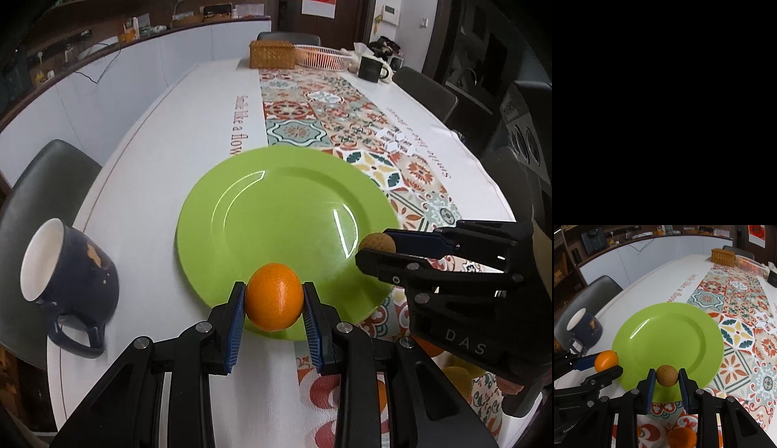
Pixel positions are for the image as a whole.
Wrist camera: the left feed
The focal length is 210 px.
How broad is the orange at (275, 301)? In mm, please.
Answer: roughly 30 mm
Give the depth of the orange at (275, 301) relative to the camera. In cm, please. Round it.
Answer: roughly 10 cm
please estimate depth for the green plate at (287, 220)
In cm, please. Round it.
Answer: roughly 21 cm
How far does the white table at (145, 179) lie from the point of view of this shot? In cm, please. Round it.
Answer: roughly 25 cm
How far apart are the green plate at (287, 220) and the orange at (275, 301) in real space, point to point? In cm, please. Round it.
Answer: roughly 12 cm
